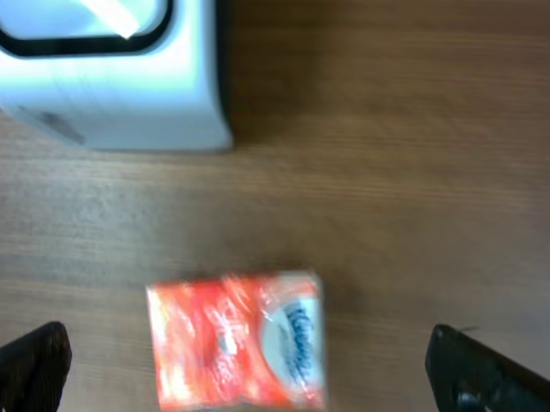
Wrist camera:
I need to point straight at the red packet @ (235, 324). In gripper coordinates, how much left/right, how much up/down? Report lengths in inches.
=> Left by 0.2 inches, down by 1.4 inches
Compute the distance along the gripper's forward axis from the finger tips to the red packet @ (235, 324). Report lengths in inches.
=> About 1.8 inches
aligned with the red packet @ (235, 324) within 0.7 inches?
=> No
